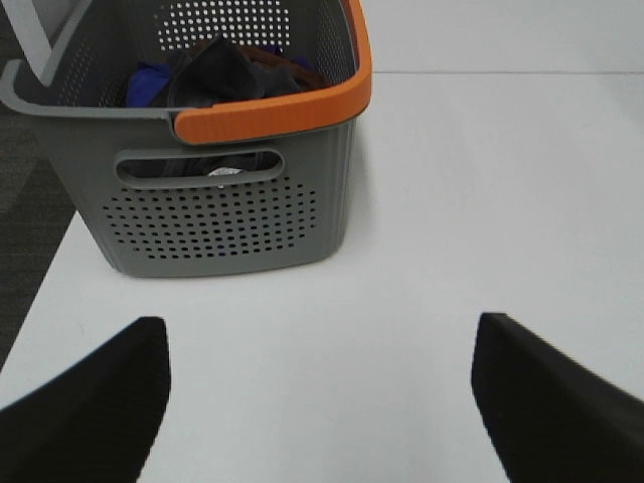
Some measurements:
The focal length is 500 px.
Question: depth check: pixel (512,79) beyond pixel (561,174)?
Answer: Yes

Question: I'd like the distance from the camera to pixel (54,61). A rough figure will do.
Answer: 435 mm

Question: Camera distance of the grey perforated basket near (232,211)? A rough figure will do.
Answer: 404 mm

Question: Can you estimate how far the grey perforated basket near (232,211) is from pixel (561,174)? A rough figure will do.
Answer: 393 mm

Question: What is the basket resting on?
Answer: The basket is resting on a white, flat surface.

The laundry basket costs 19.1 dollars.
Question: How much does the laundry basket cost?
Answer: 19.1 dollars

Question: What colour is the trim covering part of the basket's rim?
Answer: The trim on the rim is orange.

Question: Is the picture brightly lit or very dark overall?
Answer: It is brightly lit overall.

